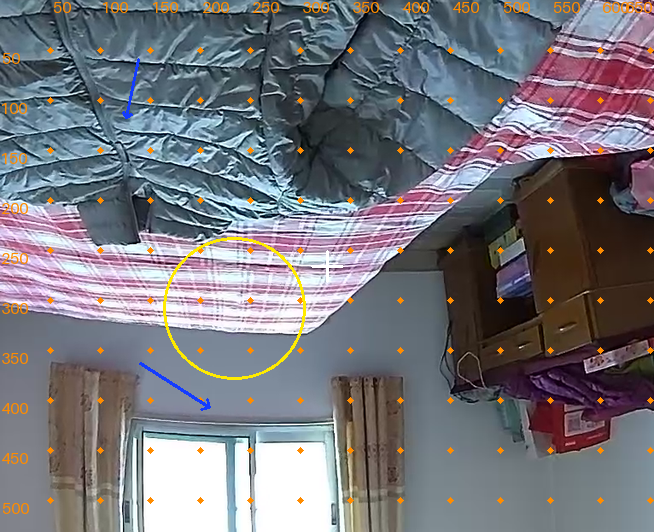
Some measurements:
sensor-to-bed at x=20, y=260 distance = 1.05 metres.
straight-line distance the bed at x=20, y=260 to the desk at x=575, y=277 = 1.68 metres.
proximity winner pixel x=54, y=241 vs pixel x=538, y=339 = Pixel x=54, y=241.
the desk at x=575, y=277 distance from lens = 1.70 metres.
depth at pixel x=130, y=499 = 2.23 metres.
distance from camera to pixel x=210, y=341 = 2.49 metres.
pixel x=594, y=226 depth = 1.71 metres.
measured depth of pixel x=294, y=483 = 2.48 metres.
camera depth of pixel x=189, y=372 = 2.43 metres.
